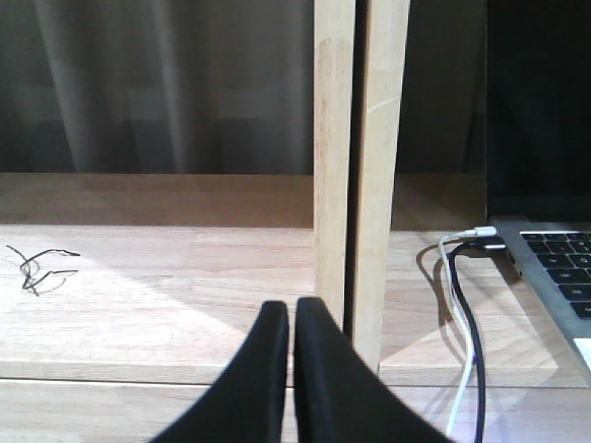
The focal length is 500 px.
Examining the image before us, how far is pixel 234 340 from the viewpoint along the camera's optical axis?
34.5 cm

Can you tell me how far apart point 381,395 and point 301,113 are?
1.927ft

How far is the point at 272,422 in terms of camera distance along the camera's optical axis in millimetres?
71

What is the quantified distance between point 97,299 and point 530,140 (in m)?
0.391

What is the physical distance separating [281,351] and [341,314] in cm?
21.4

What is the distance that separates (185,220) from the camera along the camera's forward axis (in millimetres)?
493

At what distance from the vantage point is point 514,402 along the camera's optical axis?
334mm

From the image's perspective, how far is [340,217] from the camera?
27.1 centimetres

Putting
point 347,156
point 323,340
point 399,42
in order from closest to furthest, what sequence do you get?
point 323,340
point 399,42
point 347,156

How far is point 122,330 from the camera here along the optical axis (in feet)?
1.169

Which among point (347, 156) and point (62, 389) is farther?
point (62, 389)

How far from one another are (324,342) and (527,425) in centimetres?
31.2

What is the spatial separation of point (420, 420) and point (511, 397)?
301 millimetres

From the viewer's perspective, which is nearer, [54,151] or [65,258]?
[65,258]

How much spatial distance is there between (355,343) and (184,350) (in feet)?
0.374

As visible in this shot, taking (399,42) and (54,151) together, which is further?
(54,151)

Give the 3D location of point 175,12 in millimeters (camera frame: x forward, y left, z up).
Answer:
(582, 140, 243)

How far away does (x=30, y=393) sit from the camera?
346 mm

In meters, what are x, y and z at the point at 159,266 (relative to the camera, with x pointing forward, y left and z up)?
(0.424, 0.114, -0.038)

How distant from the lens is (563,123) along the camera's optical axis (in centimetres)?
45.1

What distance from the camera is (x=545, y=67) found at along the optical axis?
1.459ft

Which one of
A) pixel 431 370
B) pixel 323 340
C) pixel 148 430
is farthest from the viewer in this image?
pixel 148 430

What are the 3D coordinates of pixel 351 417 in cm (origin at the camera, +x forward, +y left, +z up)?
(7.1, -0.8, -2.7)
